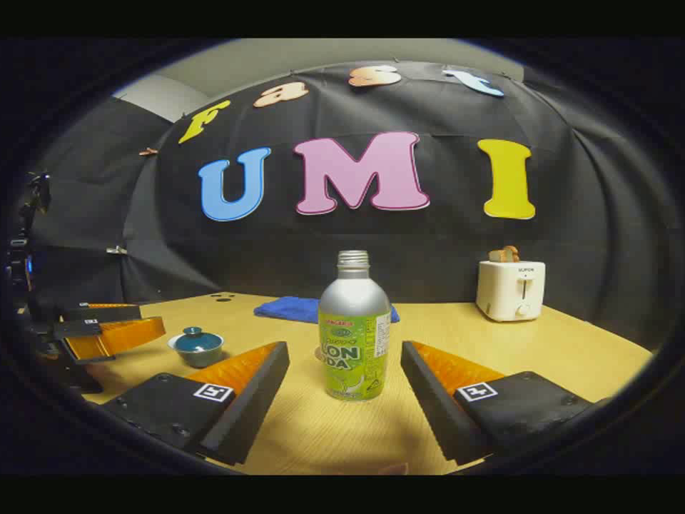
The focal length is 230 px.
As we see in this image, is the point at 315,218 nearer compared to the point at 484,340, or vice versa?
the point at 484,340

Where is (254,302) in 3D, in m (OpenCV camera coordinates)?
(-0.278, 0.160, 0.663)

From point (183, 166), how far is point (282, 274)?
634mm

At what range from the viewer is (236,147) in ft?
2.04

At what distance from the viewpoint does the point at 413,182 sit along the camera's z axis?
54.5cm

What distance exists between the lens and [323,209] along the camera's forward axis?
2.005ft

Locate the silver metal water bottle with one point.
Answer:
(354, 334)

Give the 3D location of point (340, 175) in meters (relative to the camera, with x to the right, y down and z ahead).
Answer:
(-0.007, -0.252, 0.580)

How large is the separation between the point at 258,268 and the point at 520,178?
875 mm

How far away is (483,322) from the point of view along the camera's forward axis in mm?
420

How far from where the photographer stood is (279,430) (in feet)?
0.50

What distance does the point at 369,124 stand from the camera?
532 millimetres

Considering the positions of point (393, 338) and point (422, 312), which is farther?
point (422, 312)

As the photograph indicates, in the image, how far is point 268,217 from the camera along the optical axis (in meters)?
0.65

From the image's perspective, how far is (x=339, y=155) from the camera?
56.7 cm

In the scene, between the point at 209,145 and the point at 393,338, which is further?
the point at 209,145

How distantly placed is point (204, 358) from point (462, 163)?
2.382 feet

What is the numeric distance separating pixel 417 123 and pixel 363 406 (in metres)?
0.71
